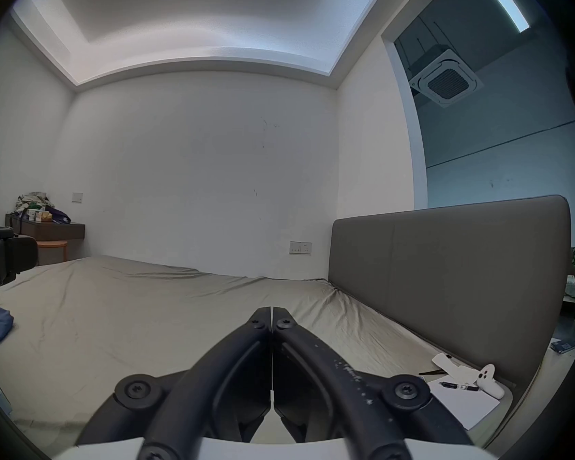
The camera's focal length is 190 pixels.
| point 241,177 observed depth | 1.44 m |
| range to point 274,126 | 1.49 m |
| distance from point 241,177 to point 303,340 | 1.48 m |
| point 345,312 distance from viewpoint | 0.86 m |
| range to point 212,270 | 1.39 m |
